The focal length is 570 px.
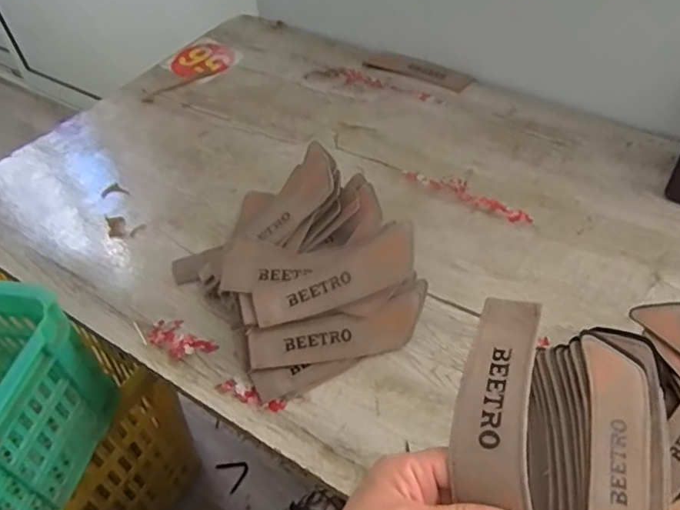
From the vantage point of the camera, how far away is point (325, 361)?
541 mm

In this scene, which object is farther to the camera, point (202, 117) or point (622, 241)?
point (202, 117)

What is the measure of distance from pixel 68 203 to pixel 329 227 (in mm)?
356

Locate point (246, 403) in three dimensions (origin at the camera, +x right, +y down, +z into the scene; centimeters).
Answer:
(-8.4, 13.5, 53.1)

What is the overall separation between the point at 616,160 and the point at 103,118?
72.1 centimetres

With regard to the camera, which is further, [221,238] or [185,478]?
[185,478]

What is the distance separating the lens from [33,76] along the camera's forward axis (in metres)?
2.050

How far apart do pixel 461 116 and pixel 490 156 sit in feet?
0.321

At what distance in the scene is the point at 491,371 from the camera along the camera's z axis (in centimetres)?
33.3

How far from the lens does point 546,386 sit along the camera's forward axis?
1.525ft

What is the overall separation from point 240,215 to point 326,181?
0.491 ft

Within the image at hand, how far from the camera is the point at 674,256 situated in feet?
1.966

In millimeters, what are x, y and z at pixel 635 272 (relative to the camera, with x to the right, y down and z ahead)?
(315, 19, 591)

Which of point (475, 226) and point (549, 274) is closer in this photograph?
point (549, 274)

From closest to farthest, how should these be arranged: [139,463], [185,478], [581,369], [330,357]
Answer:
1. [581,369]
2. [330,357]
3. [139,463]
4. [185,478]

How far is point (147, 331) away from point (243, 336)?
0.389 ft

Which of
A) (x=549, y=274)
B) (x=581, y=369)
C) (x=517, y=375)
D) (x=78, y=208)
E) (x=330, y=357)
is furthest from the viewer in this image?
(x=78, y=208)

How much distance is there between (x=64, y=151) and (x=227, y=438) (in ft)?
1.926

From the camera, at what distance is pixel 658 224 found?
2.084 ft

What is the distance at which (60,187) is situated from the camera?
76.3 centimetres

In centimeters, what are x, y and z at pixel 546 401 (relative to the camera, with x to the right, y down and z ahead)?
(16.9, 12.0, 45.9)

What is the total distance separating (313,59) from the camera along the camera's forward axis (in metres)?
0.935

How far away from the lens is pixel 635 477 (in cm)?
38.9
